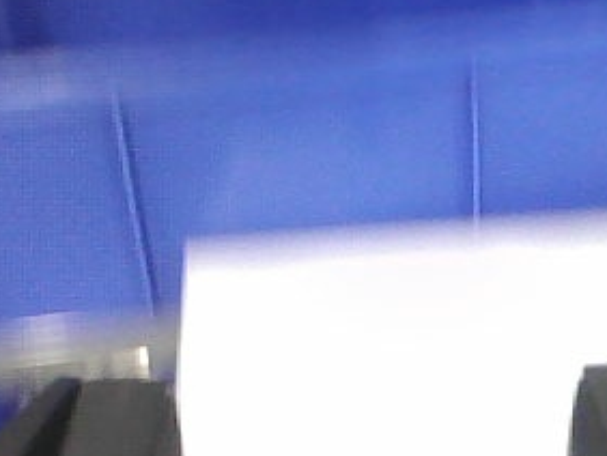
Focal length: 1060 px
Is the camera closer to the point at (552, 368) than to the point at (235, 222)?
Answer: yes
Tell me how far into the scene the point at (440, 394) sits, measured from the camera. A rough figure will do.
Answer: 506 mm or so.
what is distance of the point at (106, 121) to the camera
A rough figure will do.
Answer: Roughly 557 mm from the viewpoint.
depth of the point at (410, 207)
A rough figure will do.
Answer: Roughly 603 mm from the viewpoint.
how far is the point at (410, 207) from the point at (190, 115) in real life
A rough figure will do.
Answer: Around 137 mm, point to point.
